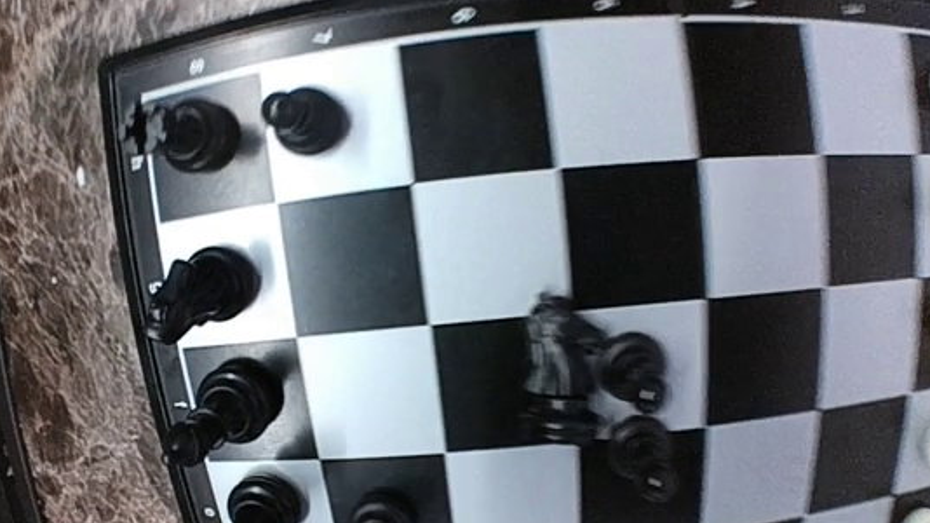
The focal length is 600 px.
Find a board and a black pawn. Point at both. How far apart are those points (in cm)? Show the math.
Board: at (713, 156), depth ≈ 11.9 cm
Black pawn: at (241, 396), depth ≈ 13.4 cm
Gap across the image ≈ 12.0 cm
Depth gap = 13.4 - 11.9 = 1.5 cm
Straight-line distance = √(gap across the image² + depth gap²) = √(12.0² + 1.5²) = 12.1 cm
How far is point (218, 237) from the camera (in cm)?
13.5
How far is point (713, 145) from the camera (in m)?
0.119
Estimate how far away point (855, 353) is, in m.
0.124
